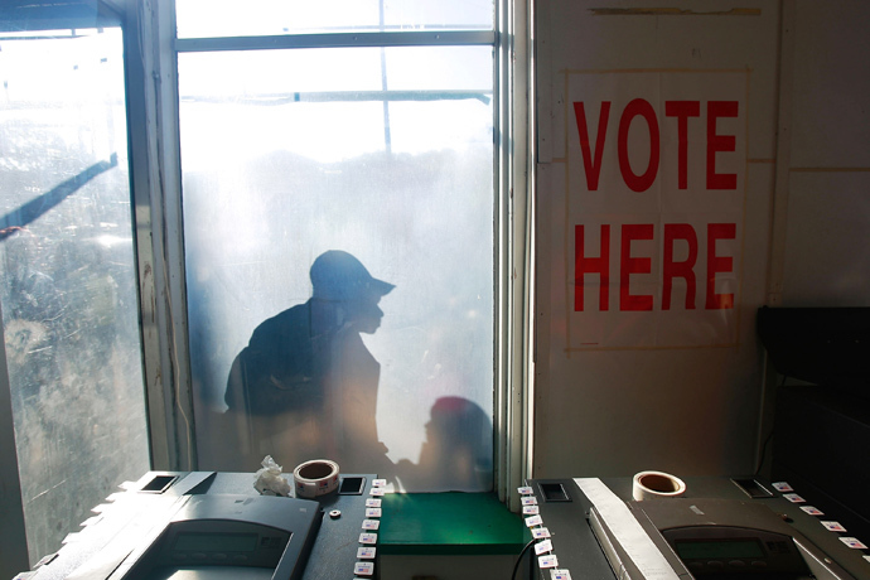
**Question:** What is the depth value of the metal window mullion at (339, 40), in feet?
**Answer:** 5.8 feet

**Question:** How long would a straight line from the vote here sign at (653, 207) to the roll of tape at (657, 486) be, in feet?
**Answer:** 2.7 feet

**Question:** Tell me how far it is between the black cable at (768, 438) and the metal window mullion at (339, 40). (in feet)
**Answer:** 5.9 feet

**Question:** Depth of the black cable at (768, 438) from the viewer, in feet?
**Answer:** 5.6 feet

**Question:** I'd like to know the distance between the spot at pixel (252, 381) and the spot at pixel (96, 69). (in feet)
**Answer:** 3.5 feet

